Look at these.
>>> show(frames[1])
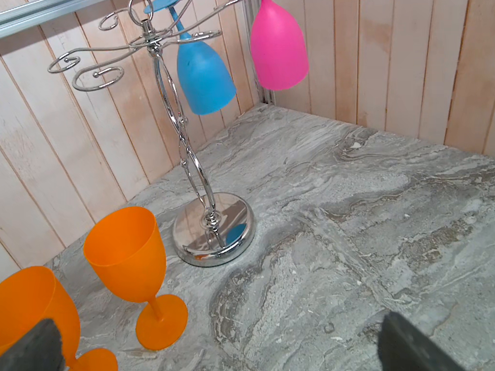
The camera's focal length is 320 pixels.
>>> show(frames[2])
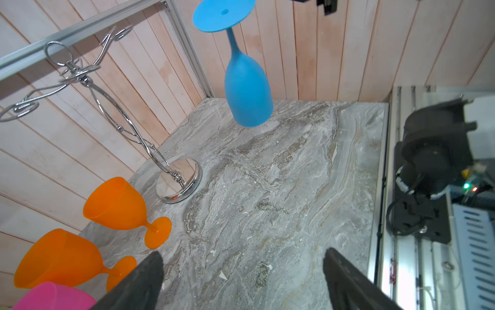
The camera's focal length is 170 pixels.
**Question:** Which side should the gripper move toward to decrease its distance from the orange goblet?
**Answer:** Left.

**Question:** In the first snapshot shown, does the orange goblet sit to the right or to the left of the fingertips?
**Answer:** Left.

